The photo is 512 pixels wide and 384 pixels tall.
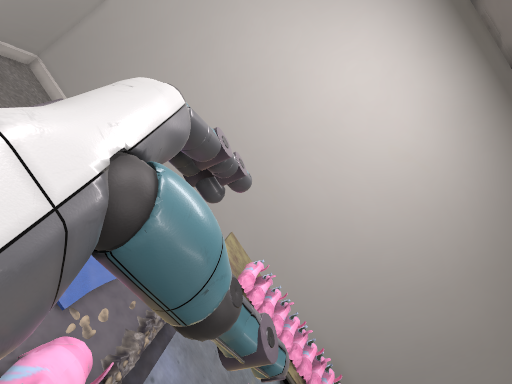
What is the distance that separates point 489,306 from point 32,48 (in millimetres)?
3654

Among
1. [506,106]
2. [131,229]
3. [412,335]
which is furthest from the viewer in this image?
[412,335]

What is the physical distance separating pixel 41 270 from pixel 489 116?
8.607 ft

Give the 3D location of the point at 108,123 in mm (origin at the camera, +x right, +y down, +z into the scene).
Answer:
(-43, -20, 95)

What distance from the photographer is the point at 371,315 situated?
2.35m

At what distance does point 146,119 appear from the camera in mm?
112

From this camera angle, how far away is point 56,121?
0.08m

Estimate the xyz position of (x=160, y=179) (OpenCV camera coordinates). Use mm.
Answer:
(-29, -4, 99)

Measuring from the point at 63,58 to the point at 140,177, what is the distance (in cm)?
281.3

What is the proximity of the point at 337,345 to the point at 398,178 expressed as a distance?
1.29 meters

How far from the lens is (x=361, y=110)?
219.2 centimetres

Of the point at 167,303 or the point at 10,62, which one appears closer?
the point at 167,303

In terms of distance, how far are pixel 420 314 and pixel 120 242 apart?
8.733ft

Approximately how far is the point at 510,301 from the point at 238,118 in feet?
7.40

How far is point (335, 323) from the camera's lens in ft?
7.81

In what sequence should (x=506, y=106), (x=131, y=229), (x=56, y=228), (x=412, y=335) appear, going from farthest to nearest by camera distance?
(x=412, y=335), (x=506, y=106), (x=131, y=229), (x=56, y=228)

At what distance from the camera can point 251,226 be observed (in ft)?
7.75

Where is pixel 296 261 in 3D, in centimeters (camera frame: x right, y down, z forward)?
(29.3, 50.2, 235.7)

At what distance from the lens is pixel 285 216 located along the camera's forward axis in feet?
7.63

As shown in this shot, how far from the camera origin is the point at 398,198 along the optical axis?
223.3 centimetres

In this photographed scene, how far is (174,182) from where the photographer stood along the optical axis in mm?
102

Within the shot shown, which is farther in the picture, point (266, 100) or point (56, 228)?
point (266, 100)
